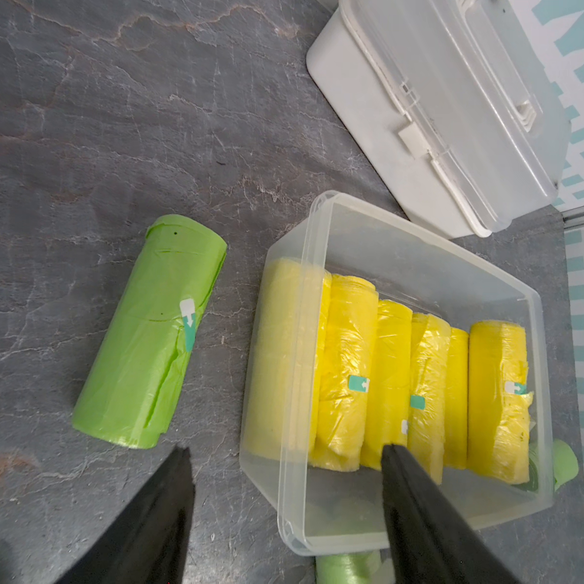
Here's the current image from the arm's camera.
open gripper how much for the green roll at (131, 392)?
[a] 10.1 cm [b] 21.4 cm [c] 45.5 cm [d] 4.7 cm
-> d
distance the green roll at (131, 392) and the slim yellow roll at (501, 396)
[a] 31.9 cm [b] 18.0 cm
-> a
